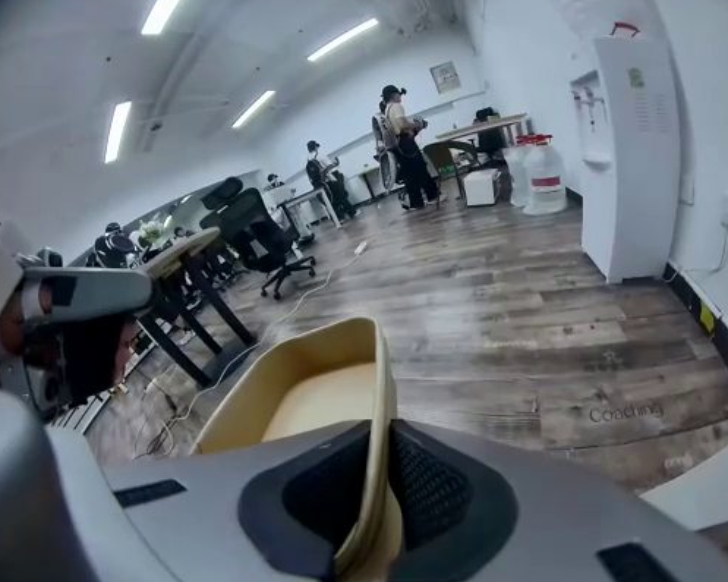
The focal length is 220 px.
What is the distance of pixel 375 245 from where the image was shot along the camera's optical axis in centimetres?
207.6

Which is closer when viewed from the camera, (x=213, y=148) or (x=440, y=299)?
(x=440, y=299)

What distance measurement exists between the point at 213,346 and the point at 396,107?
2.983 metres

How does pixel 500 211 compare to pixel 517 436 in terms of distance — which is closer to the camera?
pixel 517 436

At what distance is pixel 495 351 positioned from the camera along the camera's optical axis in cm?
61.6

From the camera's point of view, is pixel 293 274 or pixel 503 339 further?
pixel 293 274

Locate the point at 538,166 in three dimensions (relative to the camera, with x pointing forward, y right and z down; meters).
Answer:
(1.152, 1.153, -0.880)

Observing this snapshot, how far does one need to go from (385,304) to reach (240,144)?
251.74 inches

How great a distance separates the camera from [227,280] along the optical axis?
4409 millimetres

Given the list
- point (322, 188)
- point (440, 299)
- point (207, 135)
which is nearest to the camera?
point (440, 299)

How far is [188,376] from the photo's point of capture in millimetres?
1497

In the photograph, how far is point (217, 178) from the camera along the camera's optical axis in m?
4.608

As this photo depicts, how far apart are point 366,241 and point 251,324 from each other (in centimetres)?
138.8

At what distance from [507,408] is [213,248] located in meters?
4.787

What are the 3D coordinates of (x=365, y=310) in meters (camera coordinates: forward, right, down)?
(1.178, 0.007, 0.101)

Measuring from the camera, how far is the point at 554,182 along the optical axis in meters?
1.121

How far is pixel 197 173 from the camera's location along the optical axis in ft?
13.802

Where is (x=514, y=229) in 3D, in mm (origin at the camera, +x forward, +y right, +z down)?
(1236, 967, -420)

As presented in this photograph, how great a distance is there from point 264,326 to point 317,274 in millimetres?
707

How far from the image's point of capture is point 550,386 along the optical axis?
438 millimetres

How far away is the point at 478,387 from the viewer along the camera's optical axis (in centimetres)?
54.4

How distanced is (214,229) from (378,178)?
444.6 cm

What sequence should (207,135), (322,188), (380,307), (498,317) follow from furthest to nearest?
1. (207,135)
2. (322,188)
3. (380,307)
4. (498,317)
